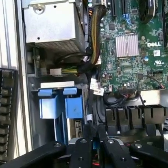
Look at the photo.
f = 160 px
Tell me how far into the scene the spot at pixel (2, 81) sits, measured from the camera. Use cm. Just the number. 35.2
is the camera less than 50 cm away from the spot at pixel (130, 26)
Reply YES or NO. YES
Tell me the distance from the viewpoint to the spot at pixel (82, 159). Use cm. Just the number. 8.6
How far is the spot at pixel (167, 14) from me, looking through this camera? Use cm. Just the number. 30.5
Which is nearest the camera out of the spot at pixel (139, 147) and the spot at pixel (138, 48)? spot at pixel (139, 147)
